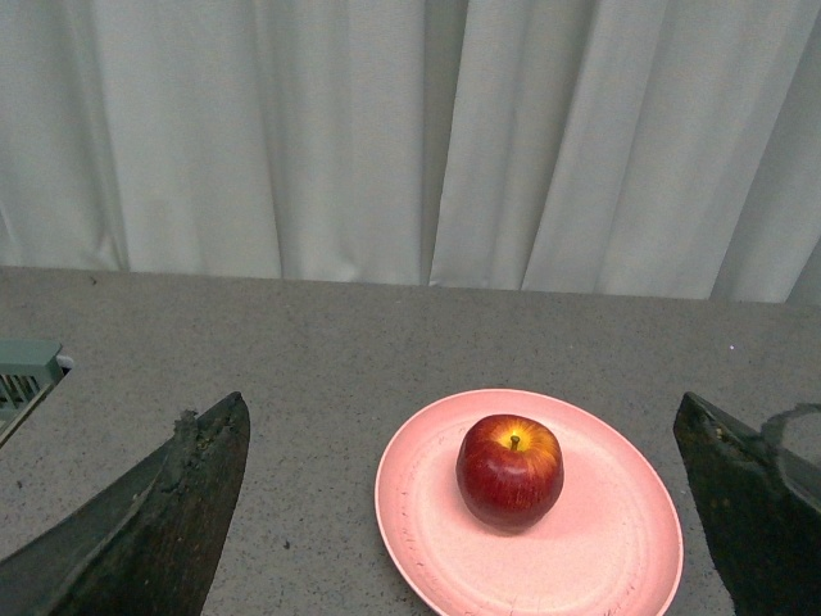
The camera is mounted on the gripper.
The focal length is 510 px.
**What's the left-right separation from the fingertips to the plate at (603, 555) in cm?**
The lateral shift required before the jaws line up with the plate is 13.3 centimeters to the right.

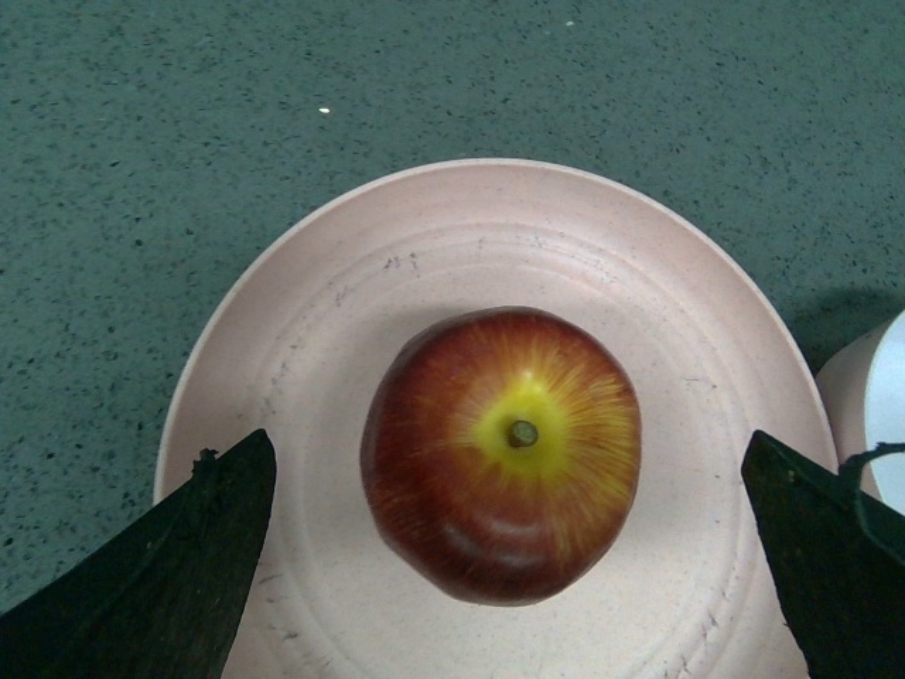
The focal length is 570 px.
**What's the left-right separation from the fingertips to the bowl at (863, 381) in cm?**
The lateral shift required before the jaws line up with the bowl at (863, 381) is 13.1 centimeters to the right.

